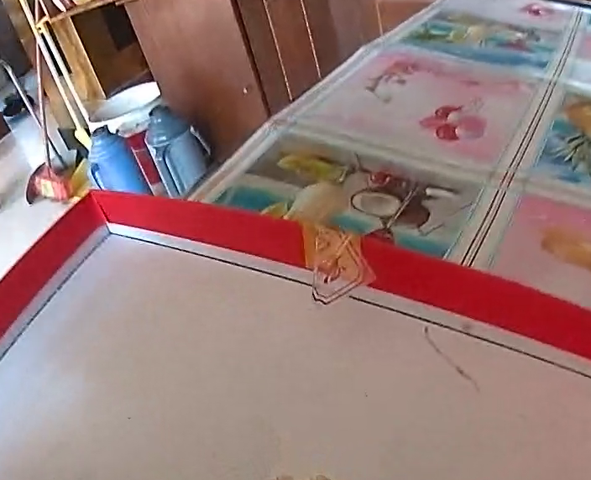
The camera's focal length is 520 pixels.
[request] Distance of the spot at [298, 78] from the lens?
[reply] 56.3 inches
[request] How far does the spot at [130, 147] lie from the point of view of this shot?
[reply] 62.5 inches
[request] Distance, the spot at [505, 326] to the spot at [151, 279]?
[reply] 5.8 inches
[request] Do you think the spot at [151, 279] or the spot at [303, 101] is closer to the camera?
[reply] the spot at [151, 279]
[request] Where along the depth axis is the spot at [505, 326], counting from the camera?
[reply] 6.6 inches
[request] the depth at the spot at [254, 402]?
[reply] 6.6 inches
